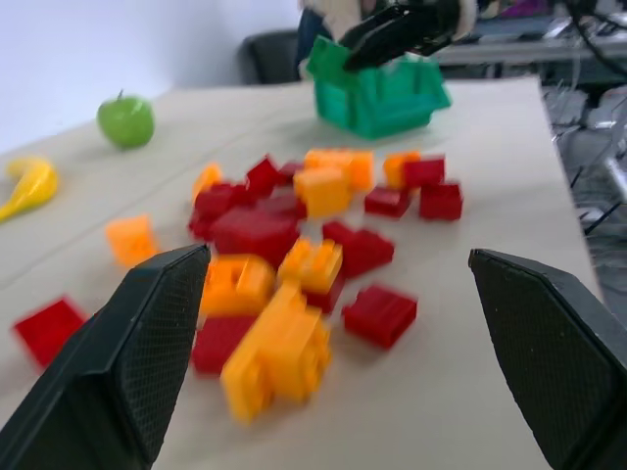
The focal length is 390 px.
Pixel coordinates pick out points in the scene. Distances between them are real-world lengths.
[INFO] the point at (431, 176) / the point at (120, 201) distance: 32.3cm
[INFO] range to the point at (361, 232): 26.7cm
[INFO] Euclidean the point at (178, 235)–the point at (361, 232): 16.5cm
[INFO] direct distance the point at (144, 137)–the point at (227, 298): 45.1cm
[INFO] the point at (227, 298) z distance from camera: 22.7cm
